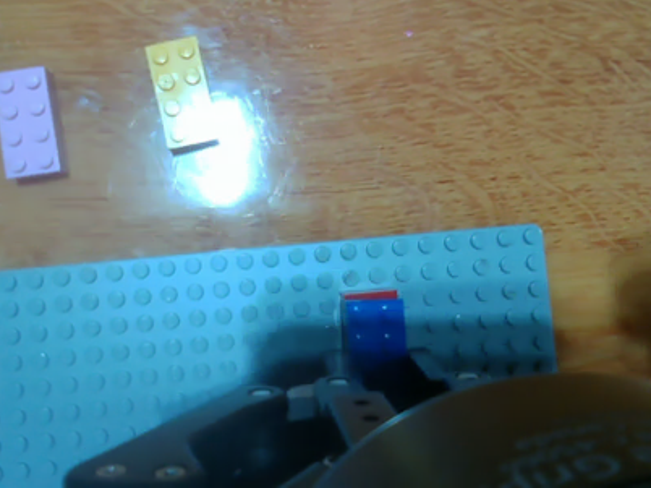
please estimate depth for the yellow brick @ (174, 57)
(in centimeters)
22.2 cm
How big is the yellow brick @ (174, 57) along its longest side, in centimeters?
3.3 cm
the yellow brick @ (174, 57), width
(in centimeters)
1.5 cm
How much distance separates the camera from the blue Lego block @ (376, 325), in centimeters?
18.9 cm
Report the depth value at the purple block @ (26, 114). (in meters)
0.219 m
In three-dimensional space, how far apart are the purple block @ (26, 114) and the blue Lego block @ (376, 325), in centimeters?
11.9 cm
